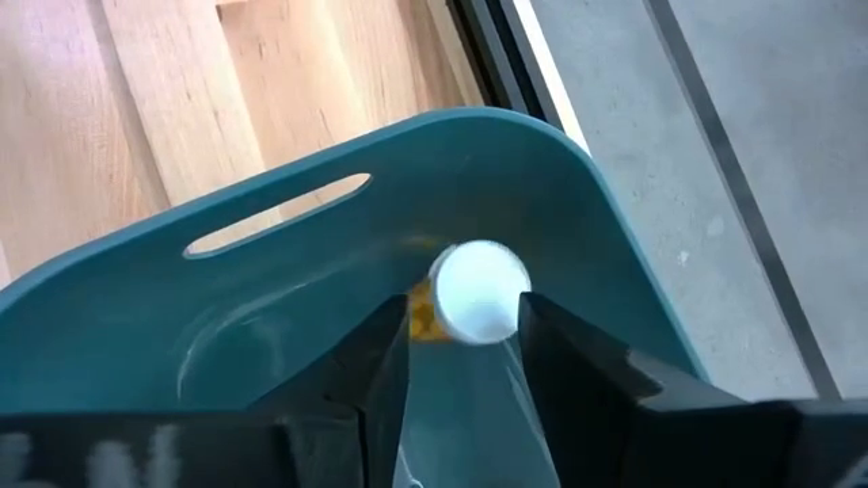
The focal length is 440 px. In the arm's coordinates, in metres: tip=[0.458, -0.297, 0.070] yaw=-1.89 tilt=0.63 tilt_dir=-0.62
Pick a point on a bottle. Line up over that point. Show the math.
Bottle: pixel (478, 290)
Spot straight below the gripper: (474, 315)
Offset right in the picture: about 0.001 m
Offset up in the picture: about 0.006 m
Picture right, in the arm's axes = (cos(yaw), sin(yaw)) = (cos(-1.89), sin(-1.89)) = (-0.314, -0.949)
Picture up, in the arm's axes = (-sin(yaw), cos(yaw)) = (0.949, -0.314)
Move = offset right * picture right + offset up * picture up = 0.001 * (-0.314, -0.949) + 0.006 * (0.949, -0.314) = (0.005, -0.003) m
Goal = tip + move = (0.458, -0.297) + (0.005, -0.003) = (0.463, -0.300) m
Distance to move = sqrt(0.005^2 + (-0.003)^2) = 0.006 m
Lined up before the move (within 0.02 m)? 0.006 < 0.02, so yes
